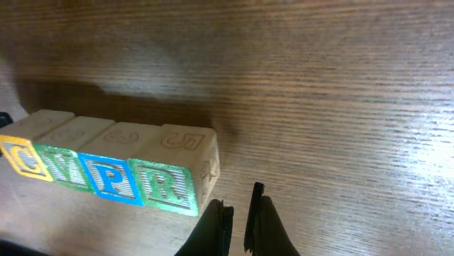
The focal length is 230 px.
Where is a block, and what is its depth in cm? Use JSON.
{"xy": [30, 128], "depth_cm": 12.4}
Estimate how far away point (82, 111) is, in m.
0.136
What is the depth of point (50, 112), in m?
0.139
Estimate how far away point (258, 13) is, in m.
0.082
